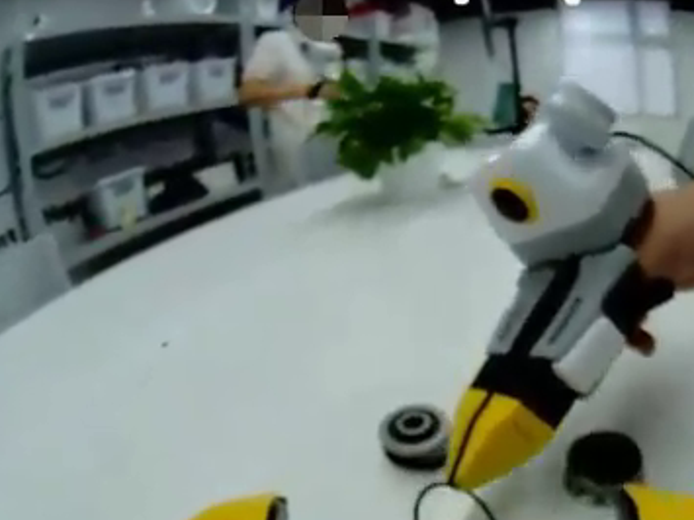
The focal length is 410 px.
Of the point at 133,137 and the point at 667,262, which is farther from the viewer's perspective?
the point at 133,137

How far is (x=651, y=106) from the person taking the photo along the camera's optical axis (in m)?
3.647

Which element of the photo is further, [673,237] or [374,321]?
[374,321]

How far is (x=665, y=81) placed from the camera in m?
3.454

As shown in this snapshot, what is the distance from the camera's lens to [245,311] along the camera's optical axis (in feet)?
1.584

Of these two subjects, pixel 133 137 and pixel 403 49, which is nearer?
pixel 133 137

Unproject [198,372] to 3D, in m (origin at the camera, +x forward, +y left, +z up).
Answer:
(0.370, 0.145, -0.100)

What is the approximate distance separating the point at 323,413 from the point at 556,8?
5.557 meters

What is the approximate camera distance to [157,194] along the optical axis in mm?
2273

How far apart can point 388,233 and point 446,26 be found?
526.2 centimetres

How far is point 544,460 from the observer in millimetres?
192

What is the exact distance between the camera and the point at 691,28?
3.051 metres

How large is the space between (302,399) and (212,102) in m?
2.252

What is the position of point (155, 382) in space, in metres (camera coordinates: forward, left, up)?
(0.367, 0.194, -0.110)

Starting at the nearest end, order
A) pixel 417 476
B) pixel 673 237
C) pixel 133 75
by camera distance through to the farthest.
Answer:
pixel 673 237 < pixel 417 476 < pixel 133 75

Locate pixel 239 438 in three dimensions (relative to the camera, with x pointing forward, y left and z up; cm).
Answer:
(26.8, 8.1, -12.1)

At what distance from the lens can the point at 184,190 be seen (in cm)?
239.0

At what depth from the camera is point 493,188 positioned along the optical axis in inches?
7.55

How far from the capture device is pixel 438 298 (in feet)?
1.361

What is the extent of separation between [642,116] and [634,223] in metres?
5.090

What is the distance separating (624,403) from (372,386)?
0.589ft

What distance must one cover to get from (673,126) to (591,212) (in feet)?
16.856

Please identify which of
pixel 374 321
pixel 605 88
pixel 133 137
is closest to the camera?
pixel 374 321
